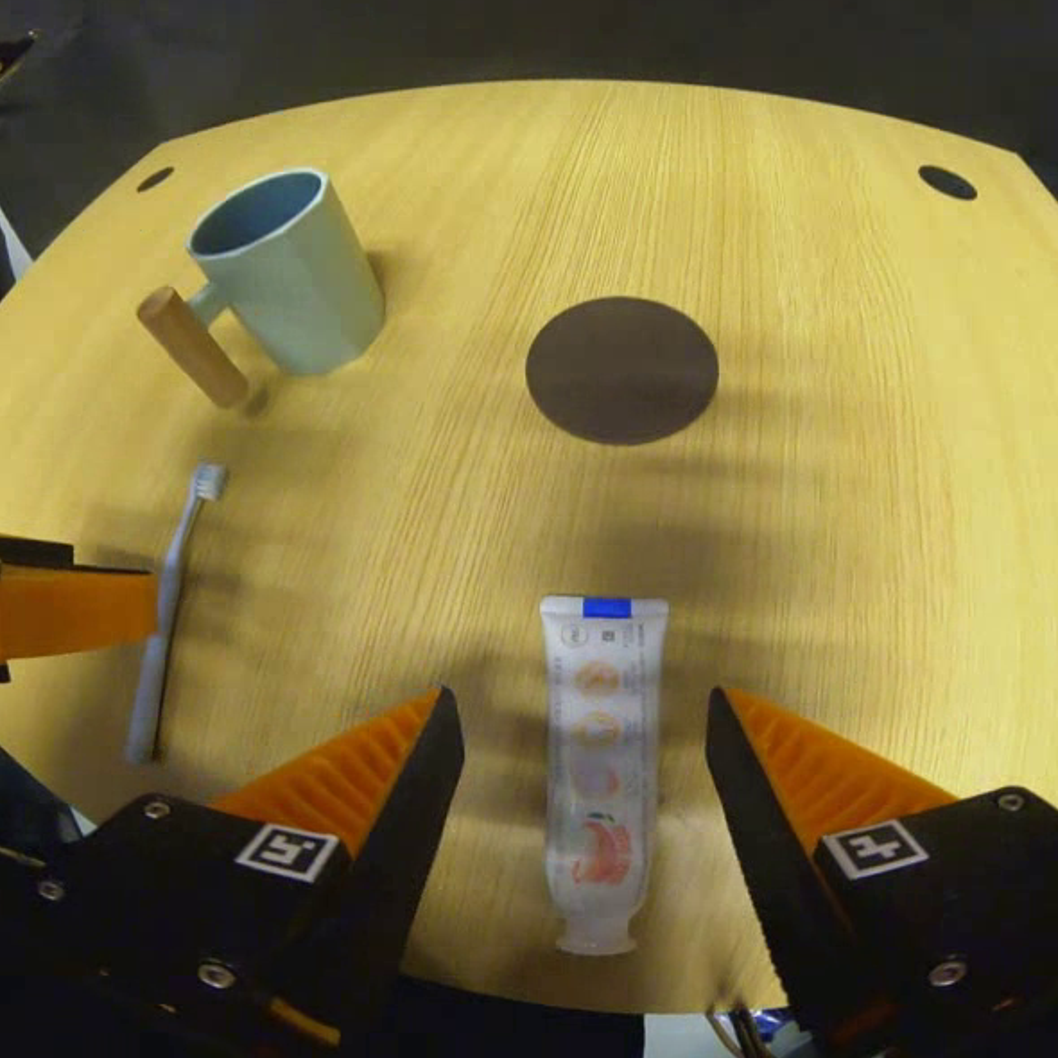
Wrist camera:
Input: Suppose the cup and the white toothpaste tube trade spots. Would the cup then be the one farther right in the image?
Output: yes
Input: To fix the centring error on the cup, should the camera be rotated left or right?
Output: left
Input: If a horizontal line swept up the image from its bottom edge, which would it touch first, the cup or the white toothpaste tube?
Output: the white toothpaste tube
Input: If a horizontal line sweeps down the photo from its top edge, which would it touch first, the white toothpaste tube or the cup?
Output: the cup
